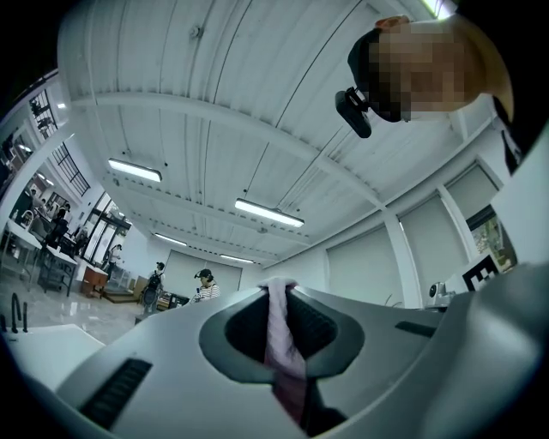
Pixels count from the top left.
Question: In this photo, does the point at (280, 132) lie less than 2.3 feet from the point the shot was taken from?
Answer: no

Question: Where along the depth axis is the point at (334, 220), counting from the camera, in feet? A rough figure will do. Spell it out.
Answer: nine feet

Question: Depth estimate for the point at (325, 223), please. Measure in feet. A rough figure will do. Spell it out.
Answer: nine feet

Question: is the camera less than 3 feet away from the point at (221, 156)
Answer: no

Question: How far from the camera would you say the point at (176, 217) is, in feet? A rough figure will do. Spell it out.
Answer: ten feet

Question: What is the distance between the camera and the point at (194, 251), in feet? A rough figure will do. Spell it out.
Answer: fourteen feet

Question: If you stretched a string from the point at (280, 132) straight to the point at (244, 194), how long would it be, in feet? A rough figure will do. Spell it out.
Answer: four feet

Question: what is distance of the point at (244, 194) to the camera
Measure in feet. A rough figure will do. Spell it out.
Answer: seven feet

